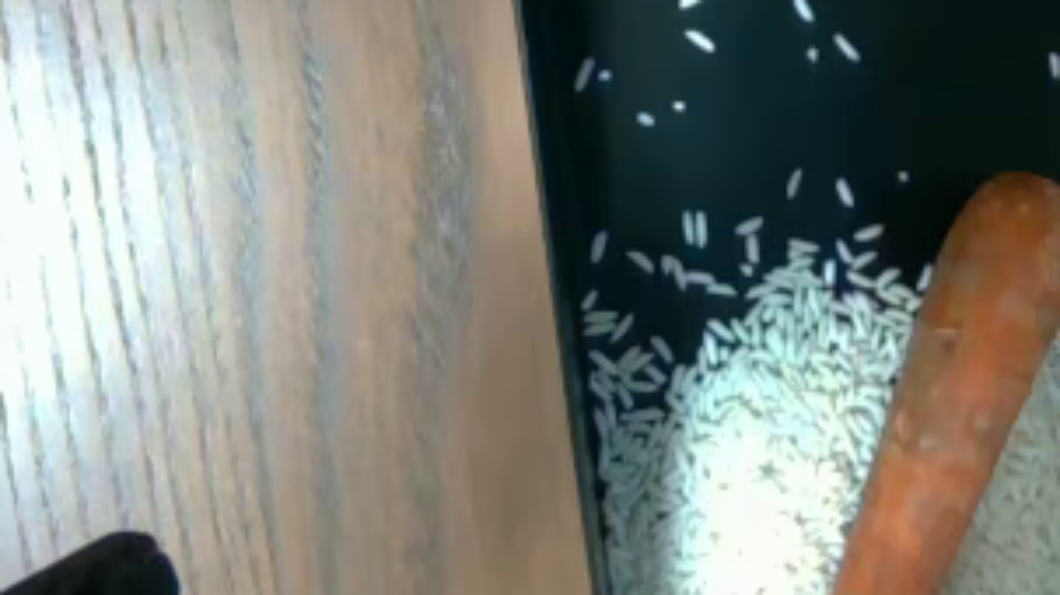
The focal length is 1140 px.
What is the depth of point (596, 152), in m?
0.227
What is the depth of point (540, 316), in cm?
23.2
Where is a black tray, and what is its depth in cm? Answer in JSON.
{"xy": [557, 78], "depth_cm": 22.3}
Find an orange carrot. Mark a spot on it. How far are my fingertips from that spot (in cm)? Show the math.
Where the fingertips would meet: at (691, 590), depth ≈ 9.5 cm
Orange carrot: at (942, 449), depth ≈ 22.7 cm
Ahead = object depth − fingertip depth = 22.7 − 9.5 = 13.2 cm
Right of the fingertips ≈ 4.9 cm
Down from the fingertips ≈ 1.9 cm
Total distance = √(ahead² + right² + down²) = √(13.2² + 4.9² + 1.9²) = 14.2 cm
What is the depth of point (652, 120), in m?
0.229
